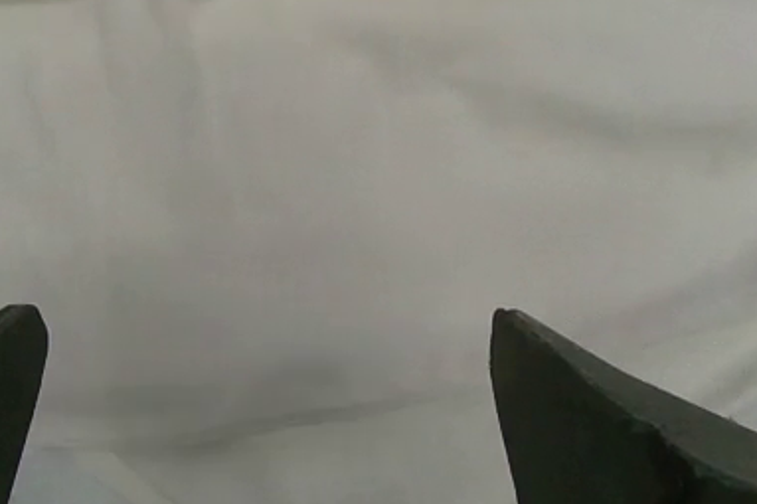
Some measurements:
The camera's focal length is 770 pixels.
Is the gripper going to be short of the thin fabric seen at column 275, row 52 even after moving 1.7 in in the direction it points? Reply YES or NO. YES
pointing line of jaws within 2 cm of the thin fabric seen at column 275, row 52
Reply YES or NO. YES
